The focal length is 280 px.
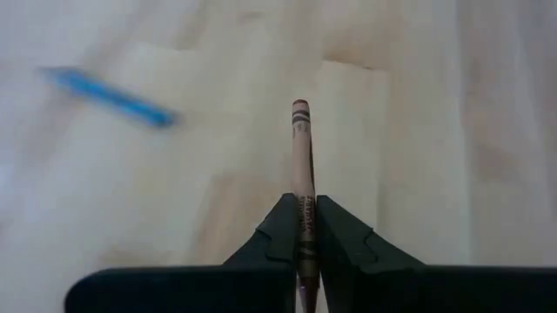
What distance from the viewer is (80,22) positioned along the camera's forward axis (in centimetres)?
19.3

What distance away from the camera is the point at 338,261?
69mm

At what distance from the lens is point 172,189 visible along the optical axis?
0.143 metres

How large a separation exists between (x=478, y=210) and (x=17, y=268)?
219mm

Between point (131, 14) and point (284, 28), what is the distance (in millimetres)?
108

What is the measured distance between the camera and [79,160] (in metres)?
0.148

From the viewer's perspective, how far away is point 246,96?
0.551 feet

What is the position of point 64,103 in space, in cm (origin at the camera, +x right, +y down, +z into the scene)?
(-12.7, -3.2, 16.4)

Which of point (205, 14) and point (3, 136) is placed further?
point (205, 14)

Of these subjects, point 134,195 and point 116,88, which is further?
point 116,88

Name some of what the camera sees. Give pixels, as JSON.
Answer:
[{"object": "brown crayon", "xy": [301, 149]}]

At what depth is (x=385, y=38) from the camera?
19.0cm

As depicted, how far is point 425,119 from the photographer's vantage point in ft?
0.534

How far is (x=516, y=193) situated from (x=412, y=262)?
0.126 m

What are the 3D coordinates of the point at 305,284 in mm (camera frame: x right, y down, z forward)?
(7, 37, 82)

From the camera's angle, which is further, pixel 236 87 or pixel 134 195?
pixel 236 87

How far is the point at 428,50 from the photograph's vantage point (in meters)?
0.186

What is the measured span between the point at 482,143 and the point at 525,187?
30 mm
